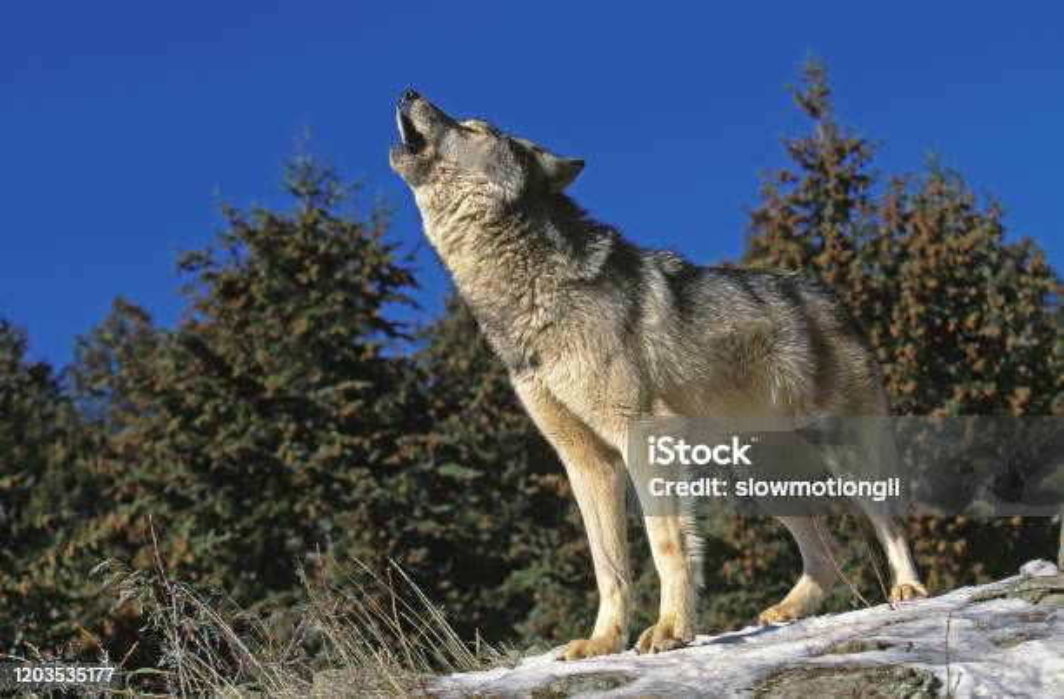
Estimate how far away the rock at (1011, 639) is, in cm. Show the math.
Opposite edges: (994, 645), (1034, 633)
Actual size ≈ 14.4 cm
Size in pixels = √((1034 − 994)² + (645 − 633)²) = 42 px
Focal length ≈ 1260 px
Distance = focal length × actual size / size in pixels = 1260 × 14.4 / 42 = 432.0 cm
